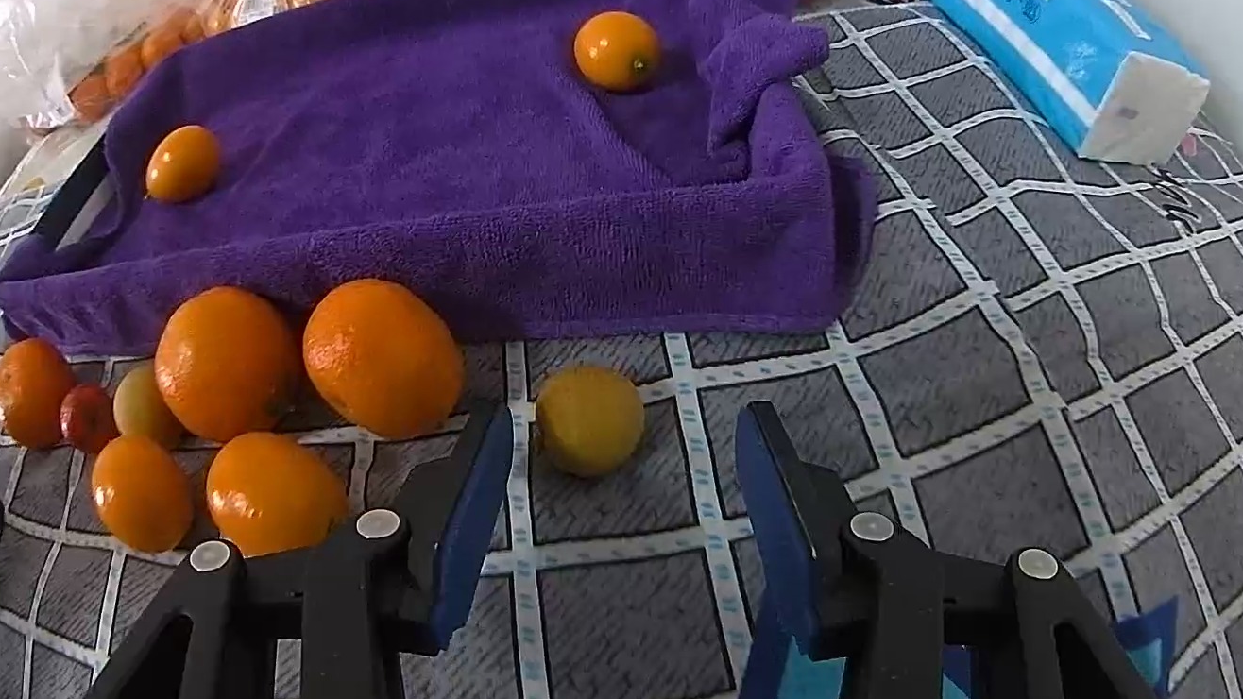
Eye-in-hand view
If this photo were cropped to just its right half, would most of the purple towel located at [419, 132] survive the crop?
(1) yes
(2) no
(2)
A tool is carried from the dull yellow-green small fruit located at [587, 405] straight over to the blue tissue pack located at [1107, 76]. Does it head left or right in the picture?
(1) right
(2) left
(1)
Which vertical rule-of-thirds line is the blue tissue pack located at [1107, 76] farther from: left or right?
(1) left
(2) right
(1)
